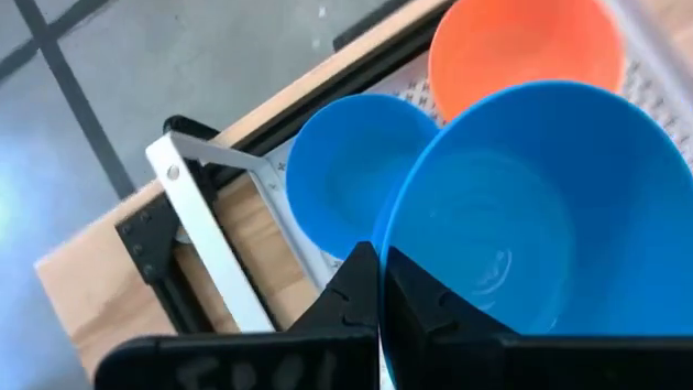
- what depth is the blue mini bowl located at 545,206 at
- Roughly 5.7 inches.
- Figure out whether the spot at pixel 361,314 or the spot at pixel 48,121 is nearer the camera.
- That's the spot at pixel 361,314.
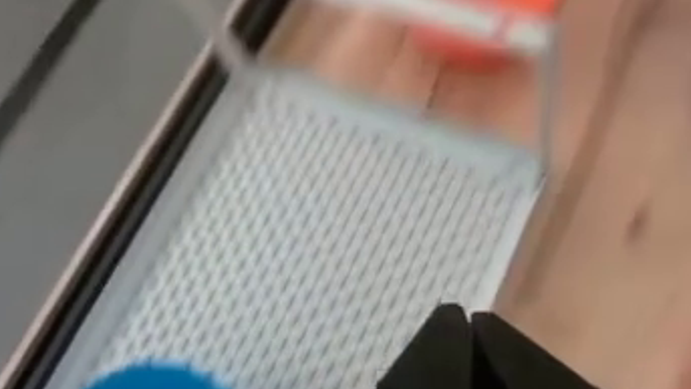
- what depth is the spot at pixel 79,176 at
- Roughly 61.9 inches.
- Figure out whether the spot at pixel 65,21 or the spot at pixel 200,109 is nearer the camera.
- That's the spot at pixel 200,109.
